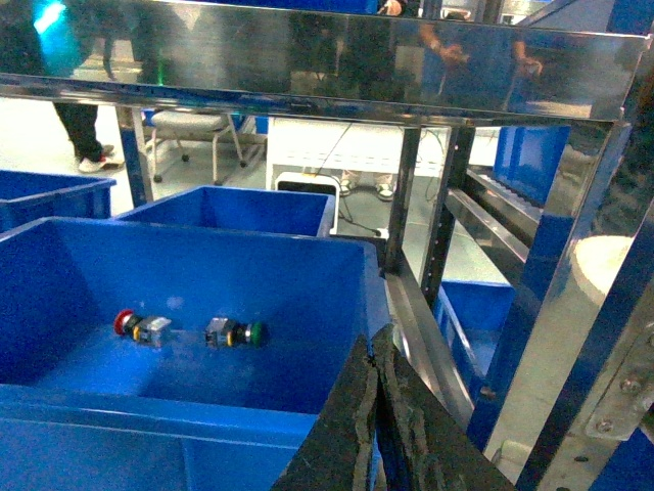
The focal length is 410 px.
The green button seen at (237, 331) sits 595 mm from the camera.
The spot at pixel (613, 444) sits 377 mm from the camera.
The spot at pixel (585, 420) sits 364 mm from the camera.
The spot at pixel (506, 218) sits 726 mm from the camera.
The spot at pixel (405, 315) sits 805 mm from the camera.
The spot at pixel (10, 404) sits 253 mm from the camera.
